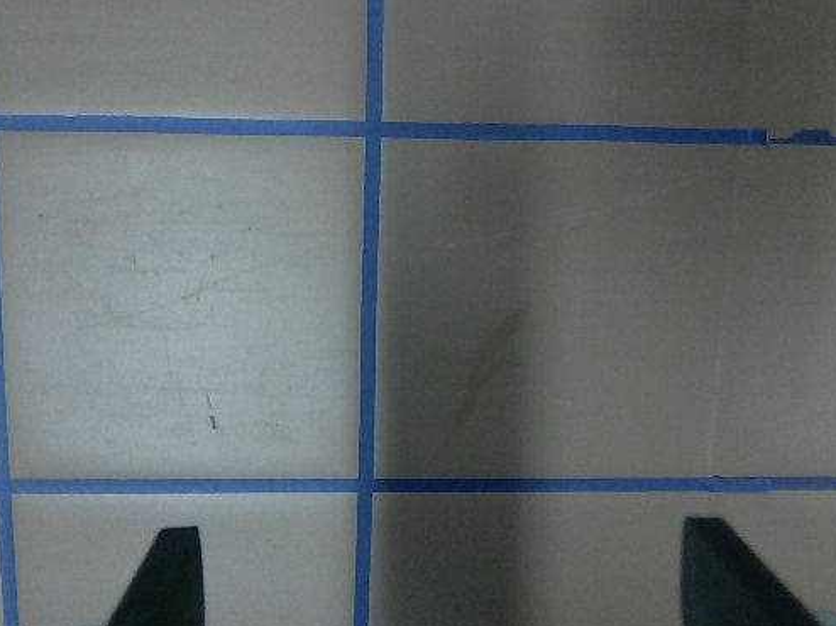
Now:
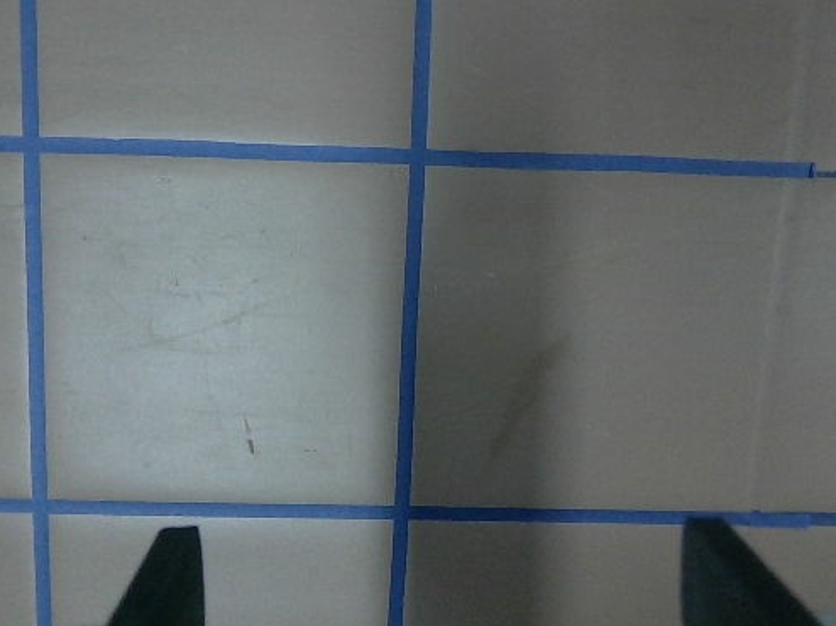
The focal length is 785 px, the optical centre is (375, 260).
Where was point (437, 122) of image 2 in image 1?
[392, 95]
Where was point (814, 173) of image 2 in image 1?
[769, 140]
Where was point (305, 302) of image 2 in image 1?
[264, 276]
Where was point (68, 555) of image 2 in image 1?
[32, 535]
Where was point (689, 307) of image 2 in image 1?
[647, 275]
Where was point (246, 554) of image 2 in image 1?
[211, 530]
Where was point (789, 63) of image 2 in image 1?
[741, 30]
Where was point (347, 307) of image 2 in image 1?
[307, 280]
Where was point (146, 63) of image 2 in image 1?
[98, 38]
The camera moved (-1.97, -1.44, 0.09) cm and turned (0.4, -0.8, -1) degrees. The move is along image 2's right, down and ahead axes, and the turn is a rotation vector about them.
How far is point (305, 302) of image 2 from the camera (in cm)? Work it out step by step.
Match in image 1: (264, 276)
Lens distortion: small
With the camera's turn undone = (264, 276) rotated by (-0.4, 0.8, 1) degrees = (275, 280)
Parallax in x = 275 - 305 = -30 px
Pixels from centre = 275 - 375 = -100 px
Depth = (focal length × move right - pixels from centre × move ahead) / parallax = (785 × (-1.97) - (-100) × 0.09) / (-30) = (-1546.45 - (-9)) / (-30) = -1537.45 / (-30) = 51.2 cm
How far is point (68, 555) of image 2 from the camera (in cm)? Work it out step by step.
Match in image 1: (32, 535)
Lens distortion: small
With the camera's turn undone = (32, 535) rotated by (-0.4, 0.8, 1) degrees = (39, 534)
Parallax in x = 39 - 68 = -29 px
Pixels from centre = 39 - 375 = -336 px
Depth = (focal length × move right - pixels from centre × move ahead) / parallax = (785 × (-1.97) - (-336) × 0.09) / (-29) = (-1546.45 - (-30.24)) / (-29) = -1516.21 / (-29) = 52.3 cm
